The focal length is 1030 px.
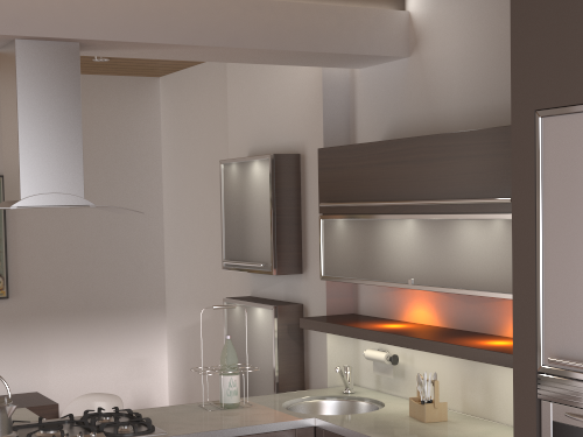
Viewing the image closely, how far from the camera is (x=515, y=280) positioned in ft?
10.3

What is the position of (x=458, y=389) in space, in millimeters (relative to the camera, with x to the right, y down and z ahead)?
(701, 720, 4342)

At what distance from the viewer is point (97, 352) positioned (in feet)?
22.8

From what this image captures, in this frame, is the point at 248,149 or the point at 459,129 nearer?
the point at 459,129

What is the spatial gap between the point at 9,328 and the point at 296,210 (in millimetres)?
2508

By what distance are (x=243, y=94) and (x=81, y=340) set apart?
2.23m

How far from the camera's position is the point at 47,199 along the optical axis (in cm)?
388

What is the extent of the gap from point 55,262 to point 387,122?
2.96 metres

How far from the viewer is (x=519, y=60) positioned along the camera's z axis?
3102mm

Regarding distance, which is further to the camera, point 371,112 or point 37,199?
point 371,112

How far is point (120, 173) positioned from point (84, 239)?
1.71 ft

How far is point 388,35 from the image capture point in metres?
4.55

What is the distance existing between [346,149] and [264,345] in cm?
125

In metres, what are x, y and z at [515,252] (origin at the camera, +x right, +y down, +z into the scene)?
(0.67, 0.10, 3.13)

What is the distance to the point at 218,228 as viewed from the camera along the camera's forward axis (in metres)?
6.39

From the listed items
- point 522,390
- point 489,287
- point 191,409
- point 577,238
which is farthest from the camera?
point 191,409

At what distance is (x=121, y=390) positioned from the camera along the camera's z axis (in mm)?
7032

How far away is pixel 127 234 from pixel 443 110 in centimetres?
324

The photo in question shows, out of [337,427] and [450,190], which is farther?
[337,427]

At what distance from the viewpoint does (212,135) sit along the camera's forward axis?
6.43 m

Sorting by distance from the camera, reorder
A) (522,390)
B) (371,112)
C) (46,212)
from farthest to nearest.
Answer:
(46,212) → (371,112) → (522,390)

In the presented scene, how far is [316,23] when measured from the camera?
4373 mm

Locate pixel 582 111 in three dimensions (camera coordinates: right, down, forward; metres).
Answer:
(0.80, -0.29, 2.89)
